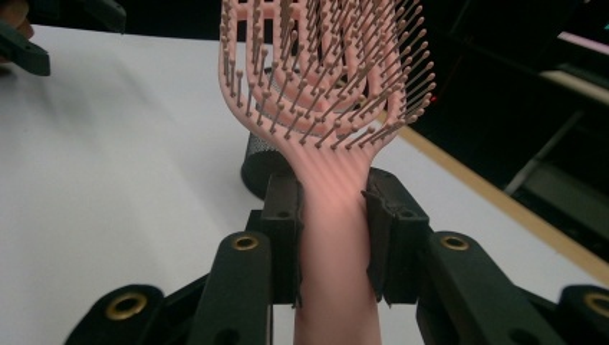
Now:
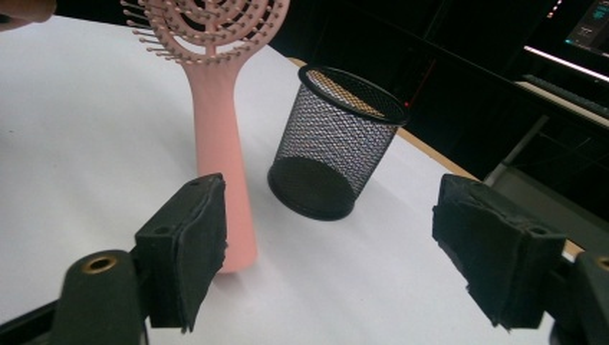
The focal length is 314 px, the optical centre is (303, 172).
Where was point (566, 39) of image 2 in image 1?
[606, 26]
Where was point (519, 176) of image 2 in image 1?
[551, 171]
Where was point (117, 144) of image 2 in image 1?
[110, 140]
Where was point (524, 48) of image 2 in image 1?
[559, 36]
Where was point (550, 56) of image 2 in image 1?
[591, 43]
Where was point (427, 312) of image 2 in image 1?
hidden
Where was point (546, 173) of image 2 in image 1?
[585, 169]
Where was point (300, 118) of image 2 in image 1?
hidden
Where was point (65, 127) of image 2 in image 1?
[69, 126]
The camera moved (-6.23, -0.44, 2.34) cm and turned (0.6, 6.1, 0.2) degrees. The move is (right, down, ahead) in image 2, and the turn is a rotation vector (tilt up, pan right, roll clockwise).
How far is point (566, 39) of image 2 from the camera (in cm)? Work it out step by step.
Same point in image 1: (606, 26)
Lens distortion: small
Corrected for the turn = (606, 26) rotated by (-0.6, -6.1, -0.2) degrees = (546, 42)
Disparity in x = 546 - 566 = -20 px
Pixels from centre = 546 - 303 = 243 px
Depth = (focal length × move right - pixels from centre × move ahead) / disparity = (314 × (-6.23) - 243 × 2.34) / (-20) = (-1956.22 - 568.62) / (-20) = -2524.84 / (-20) = 126.2 cm
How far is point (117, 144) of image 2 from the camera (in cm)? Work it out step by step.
Same point in image 1: (110, 140)
Lens distortion: small
Corrected for the turn = (110, 140) rotated by (-0.6, -6.1, -0.2) degrees = (61, 142)
Disparity in x = 61 - 117 = -56 px
Pixels from centre = 61 - 303 = -242 px
Depth = (focal length × move right - pixels from centre × move ahead) / disparity = (314 × (-6.23) - (-242) × 2.34) / (-56) = (-1956.22 - (-566.28)) / (-56) = -1389.94 / (-56) = 24.8 cm
